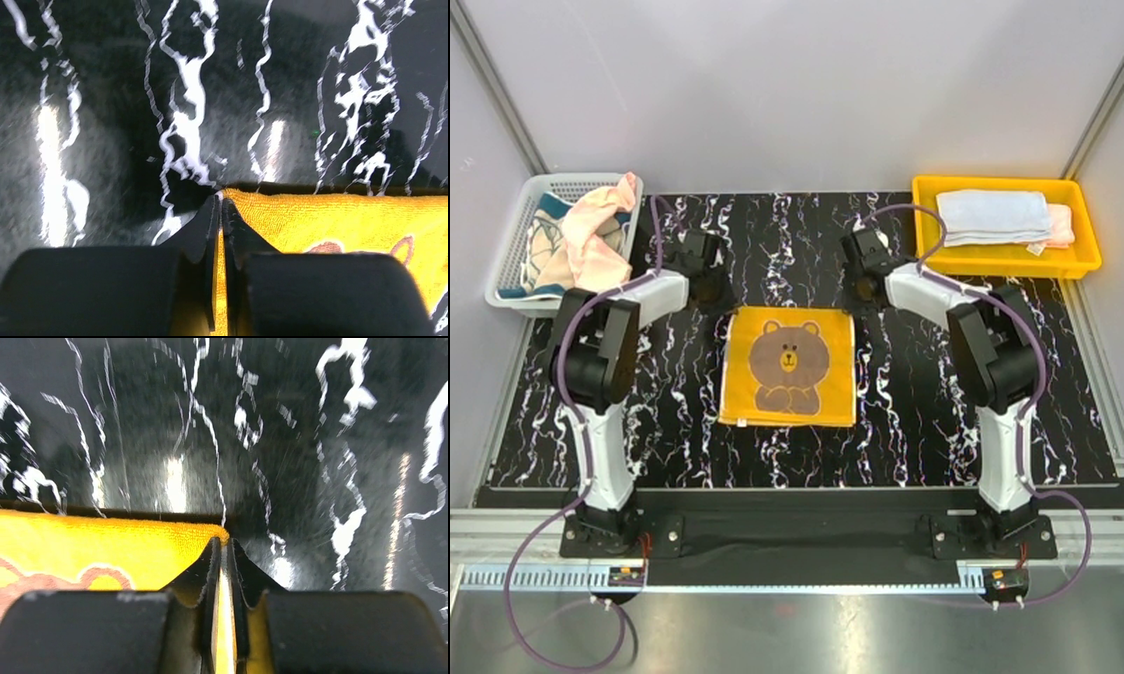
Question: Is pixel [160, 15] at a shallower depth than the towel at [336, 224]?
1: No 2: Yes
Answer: 2

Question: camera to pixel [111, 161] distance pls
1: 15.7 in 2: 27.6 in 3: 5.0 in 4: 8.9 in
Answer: 3

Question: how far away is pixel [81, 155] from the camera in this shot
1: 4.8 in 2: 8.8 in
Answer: 1

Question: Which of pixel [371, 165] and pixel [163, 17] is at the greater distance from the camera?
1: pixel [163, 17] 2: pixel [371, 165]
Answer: 2

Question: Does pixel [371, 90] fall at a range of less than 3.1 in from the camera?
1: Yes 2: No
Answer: 2

